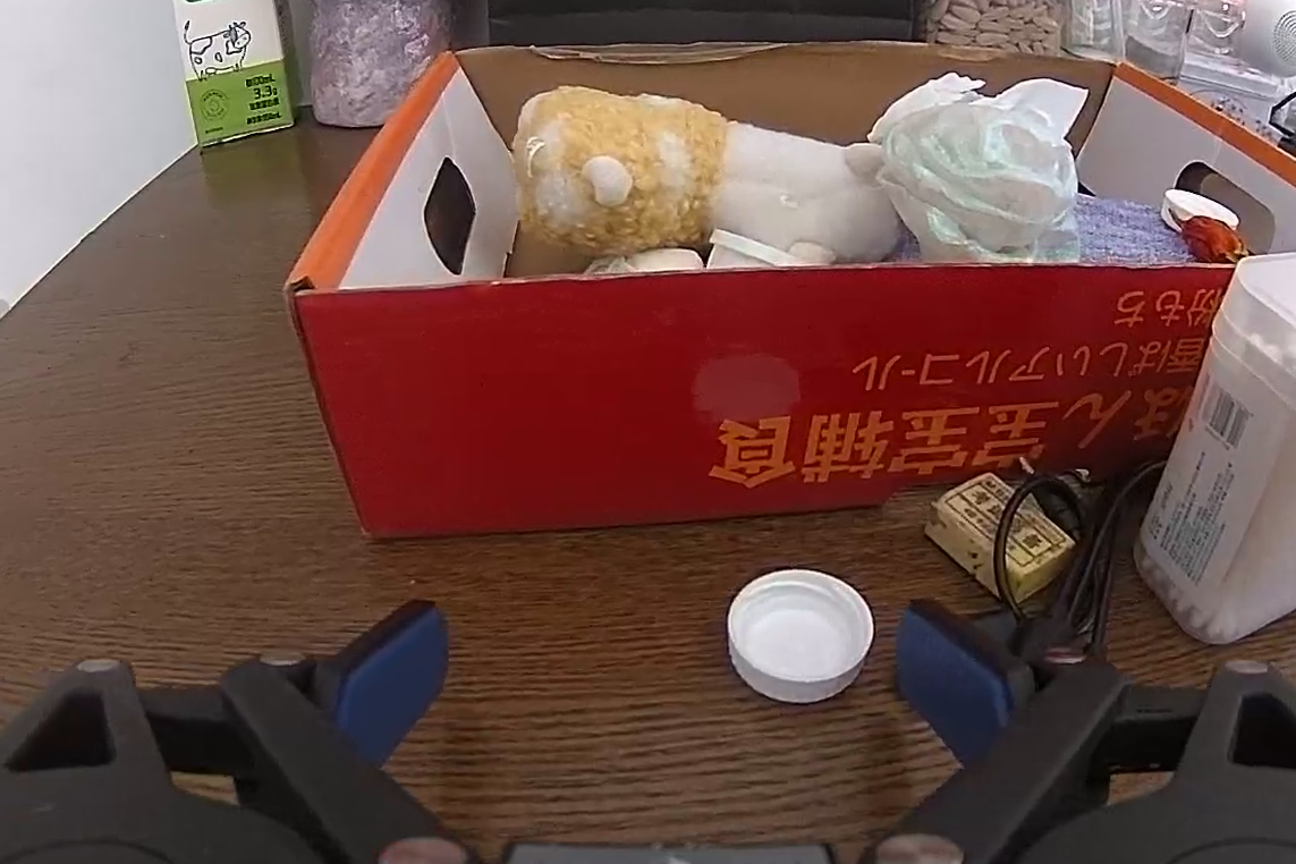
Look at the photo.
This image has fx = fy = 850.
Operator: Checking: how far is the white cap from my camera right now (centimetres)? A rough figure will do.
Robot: 17 cm
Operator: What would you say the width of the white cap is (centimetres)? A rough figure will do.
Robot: 3 cm
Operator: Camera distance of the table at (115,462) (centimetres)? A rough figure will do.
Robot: 23 cm
